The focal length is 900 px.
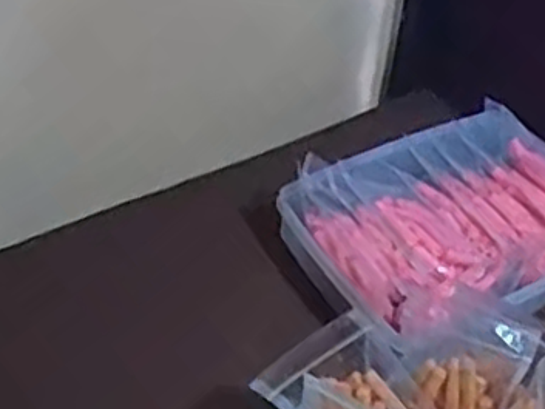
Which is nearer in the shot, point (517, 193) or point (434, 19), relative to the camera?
point (517, 193)

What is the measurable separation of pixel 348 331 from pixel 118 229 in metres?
0.383

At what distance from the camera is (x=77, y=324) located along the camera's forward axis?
0.979 metres

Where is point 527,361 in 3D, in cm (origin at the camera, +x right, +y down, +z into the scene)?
(18.1, 11.2, 63.1)

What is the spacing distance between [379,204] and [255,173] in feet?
0.583

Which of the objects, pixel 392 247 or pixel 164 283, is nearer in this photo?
pixel 392 247

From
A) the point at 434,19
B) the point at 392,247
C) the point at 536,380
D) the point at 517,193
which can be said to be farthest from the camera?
the point at 434,19

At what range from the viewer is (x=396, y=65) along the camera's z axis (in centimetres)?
124.3

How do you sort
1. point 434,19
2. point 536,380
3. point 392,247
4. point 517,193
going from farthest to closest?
point 434,19 > point 517,193 > point 392,247 > point 536,380

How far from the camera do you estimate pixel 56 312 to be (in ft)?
3.138

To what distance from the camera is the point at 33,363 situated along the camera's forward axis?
957mm

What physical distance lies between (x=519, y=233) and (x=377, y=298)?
20.1 centimetres

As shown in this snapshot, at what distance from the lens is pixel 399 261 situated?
0.820m

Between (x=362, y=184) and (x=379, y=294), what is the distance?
0.175 m

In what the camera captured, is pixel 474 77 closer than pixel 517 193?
No

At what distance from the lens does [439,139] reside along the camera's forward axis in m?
0.963

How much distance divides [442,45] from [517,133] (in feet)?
0.916

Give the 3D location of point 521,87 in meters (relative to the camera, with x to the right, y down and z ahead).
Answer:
(0.321, -0.152, 1.151)

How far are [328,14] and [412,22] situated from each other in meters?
0.116

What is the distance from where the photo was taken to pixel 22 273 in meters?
0.906

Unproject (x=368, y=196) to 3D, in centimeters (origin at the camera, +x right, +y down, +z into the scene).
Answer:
(9.8, -0.8, 91.4)

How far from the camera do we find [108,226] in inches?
36.71

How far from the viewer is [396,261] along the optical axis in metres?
0.821
